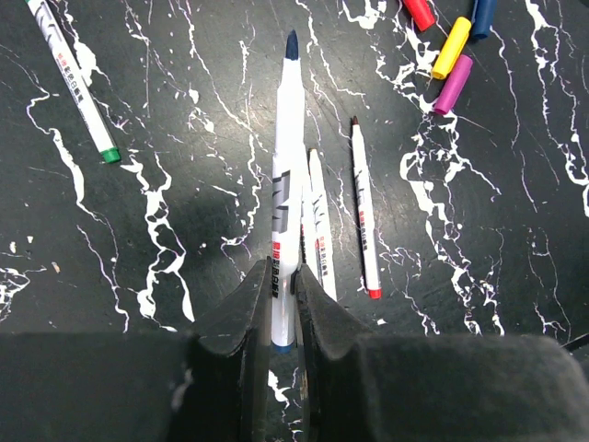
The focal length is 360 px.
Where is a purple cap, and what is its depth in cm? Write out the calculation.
Pixel: (458, 75)
Opposite edges: (440, 113), (468, 57)
Apparent size = sqrt((468 - 440)**2 + (113 - 57)**2) = 63 px
Real size ~ 4.3 cm
Depth = focal length * real size / apparent size = 360 * 4.3 / 63 = 24.6 cm
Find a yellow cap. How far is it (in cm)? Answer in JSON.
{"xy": [455, 43], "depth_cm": 25.4}
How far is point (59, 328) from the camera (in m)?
0.245
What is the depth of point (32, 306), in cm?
24.0
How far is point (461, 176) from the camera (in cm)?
28.0
